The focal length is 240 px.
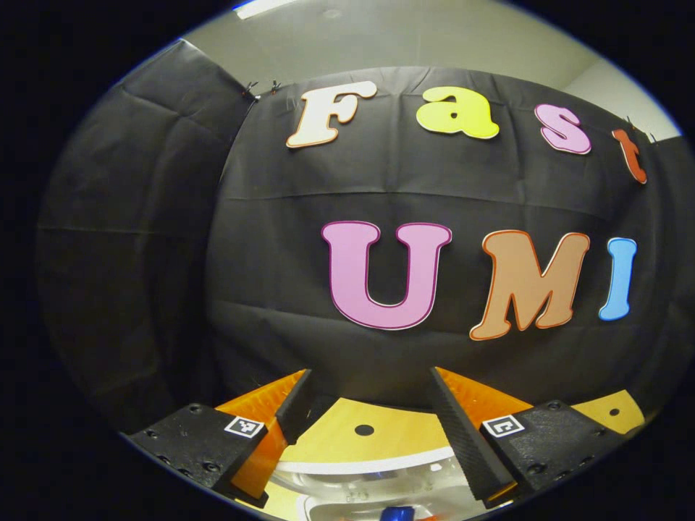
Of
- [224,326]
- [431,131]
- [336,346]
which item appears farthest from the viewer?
[224,326]

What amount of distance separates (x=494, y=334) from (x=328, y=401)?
573mm

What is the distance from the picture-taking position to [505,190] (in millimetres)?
409

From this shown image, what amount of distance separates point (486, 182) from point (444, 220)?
148 mm

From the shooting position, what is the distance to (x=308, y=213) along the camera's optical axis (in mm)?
572

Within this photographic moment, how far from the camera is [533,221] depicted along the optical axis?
0.388 m

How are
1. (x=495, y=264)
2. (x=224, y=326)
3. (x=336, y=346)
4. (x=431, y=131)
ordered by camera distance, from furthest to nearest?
(x=224, y=326) > (x=336, y=346) > (x=431, y=131) > (x=495, y=264)

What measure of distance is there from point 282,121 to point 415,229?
1.937ft

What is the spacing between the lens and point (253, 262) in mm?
641

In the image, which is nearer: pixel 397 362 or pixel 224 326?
pixel 397 362

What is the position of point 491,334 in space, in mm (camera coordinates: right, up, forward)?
(340, -204, 440)

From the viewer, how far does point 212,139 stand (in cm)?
53.4

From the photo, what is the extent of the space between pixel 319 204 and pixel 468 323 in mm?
491

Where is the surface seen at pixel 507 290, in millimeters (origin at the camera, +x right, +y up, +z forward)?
(350, -76, 412)

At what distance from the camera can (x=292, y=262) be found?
0.599 metres

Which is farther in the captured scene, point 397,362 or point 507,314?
point 397,362

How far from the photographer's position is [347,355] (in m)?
0.576

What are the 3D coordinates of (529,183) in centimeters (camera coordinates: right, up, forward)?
(42.3, 21.3, 38.5)

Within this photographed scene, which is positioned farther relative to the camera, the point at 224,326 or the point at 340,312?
the point at 224,326

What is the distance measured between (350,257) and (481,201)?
33.9 centimetres

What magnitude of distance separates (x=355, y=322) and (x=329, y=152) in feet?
1.666

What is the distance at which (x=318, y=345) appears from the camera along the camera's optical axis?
0.599 m

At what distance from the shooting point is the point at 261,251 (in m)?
0.627
